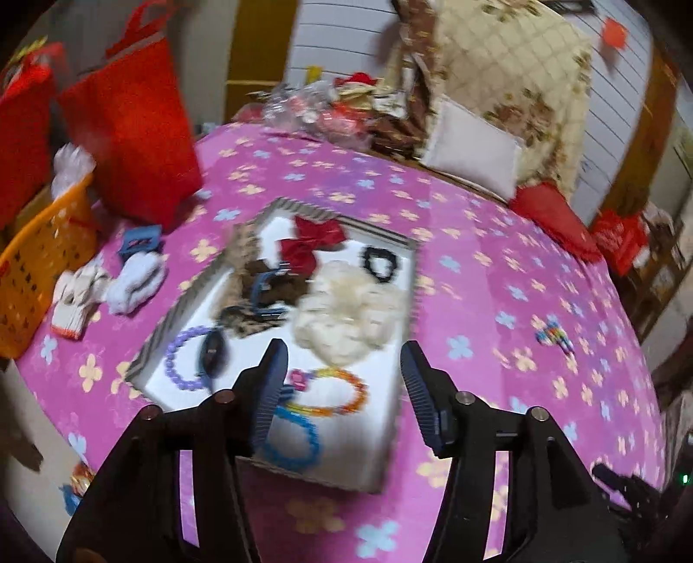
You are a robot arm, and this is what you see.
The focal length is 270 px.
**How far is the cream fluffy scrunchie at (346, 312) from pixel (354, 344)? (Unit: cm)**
about 3 centimetres

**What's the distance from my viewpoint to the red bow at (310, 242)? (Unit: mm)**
about 353 millimetres

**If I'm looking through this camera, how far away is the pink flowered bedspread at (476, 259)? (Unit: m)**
about 0.45 metres

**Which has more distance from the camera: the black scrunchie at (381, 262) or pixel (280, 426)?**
the black scrunchie at (381, 262)

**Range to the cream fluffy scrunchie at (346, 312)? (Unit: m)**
about 0.27 metres

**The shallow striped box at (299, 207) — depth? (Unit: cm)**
about 39 centimetres

